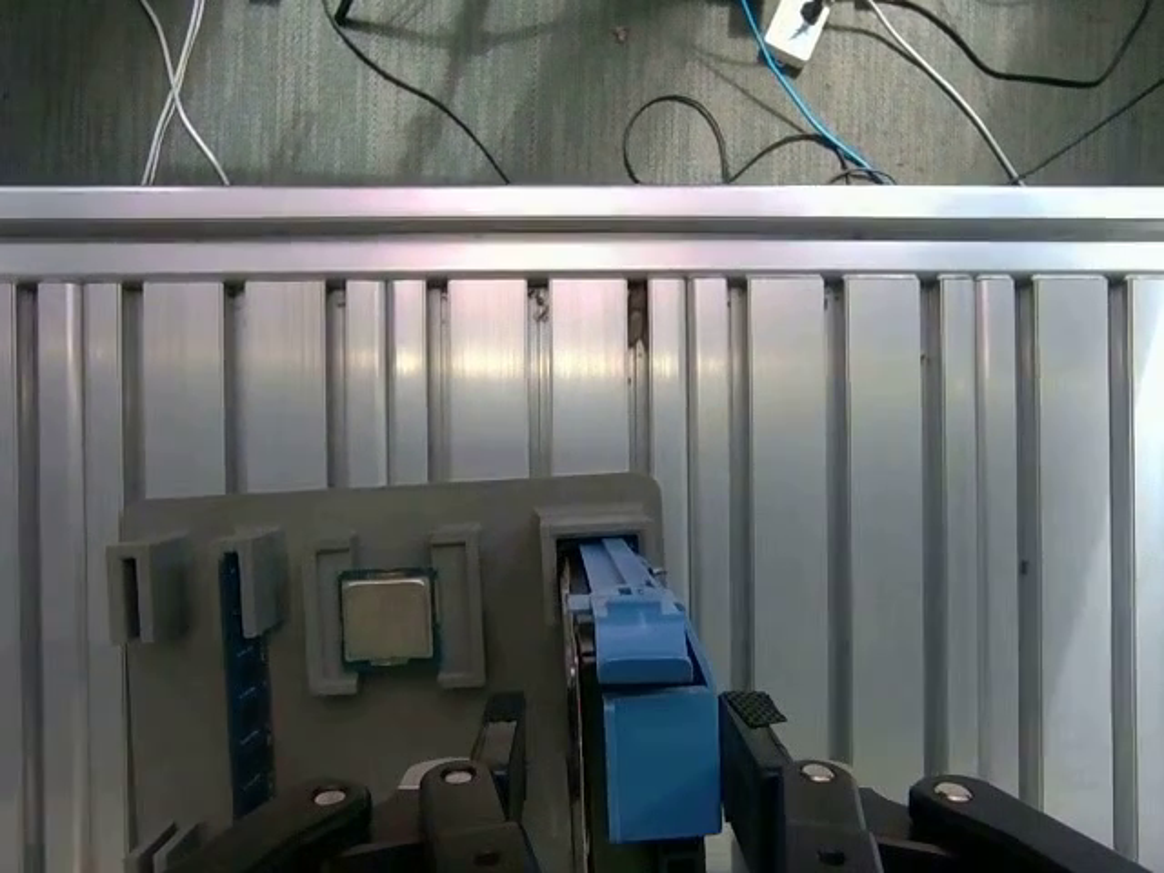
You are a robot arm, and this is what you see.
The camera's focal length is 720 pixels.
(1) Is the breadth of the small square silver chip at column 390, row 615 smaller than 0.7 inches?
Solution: No
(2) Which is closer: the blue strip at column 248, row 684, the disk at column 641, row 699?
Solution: The disk
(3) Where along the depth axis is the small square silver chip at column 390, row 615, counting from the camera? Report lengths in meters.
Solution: 0.263 meters
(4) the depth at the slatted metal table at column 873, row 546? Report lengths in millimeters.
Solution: 292 millimeters
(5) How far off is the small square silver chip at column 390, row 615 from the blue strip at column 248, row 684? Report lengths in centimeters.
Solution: 5.7 centimeters
